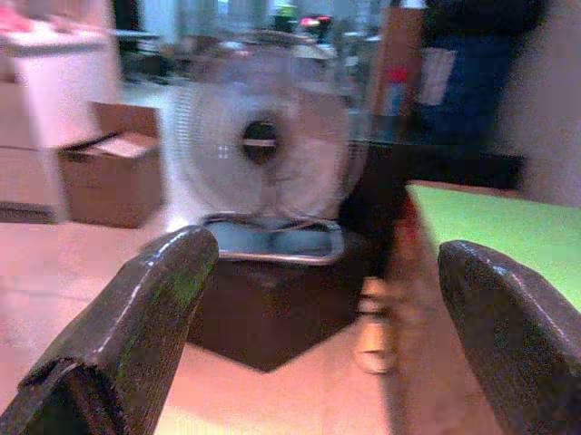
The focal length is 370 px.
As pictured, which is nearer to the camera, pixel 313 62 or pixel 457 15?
pixel 313 62

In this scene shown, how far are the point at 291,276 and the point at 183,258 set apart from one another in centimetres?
75.6

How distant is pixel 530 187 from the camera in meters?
0.940

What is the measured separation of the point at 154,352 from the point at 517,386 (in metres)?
0.068

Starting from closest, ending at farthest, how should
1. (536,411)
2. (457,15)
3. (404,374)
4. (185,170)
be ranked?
(536,411) → (404,374) → (185,170) → (457,15)

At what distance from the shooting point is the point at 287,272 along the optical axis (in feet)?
2.764

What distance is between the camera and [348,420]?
83.8cm

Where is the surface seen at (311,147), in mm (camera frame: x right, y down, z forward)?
(41, -167, 848)

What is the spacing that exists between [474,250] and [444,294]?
19mm

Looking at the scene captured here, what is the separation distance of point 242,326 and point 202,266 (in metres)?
0.815

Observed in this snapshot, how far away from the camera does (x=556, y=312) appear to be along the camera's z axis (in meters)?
0.065

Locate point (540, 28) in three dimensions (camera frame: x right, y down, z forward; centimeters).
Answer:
(66.0, -51.3, 97.0)

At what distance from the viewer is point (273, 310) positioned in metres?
0.826

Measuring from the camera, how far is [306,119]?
82.5cm

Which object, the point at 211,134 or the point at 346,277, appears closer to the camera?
the point at 211,134

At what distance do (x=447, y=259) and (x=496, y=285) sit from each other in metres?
0.021

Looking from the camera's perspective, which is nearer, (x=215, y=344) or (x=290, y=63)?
(x=290, y=63)

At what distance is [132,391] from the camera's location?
0.209 ft

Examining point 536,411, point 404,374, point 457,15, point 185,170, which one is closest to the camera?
point 536,411

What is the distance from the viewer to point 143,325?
6.6 centimetres

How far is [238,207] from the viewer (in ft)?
2.968

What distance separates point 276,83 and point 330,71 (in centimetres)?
12.0

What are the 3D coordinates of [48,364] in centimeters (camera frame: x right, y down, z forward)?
(-3.8, 2.3, 5.7)
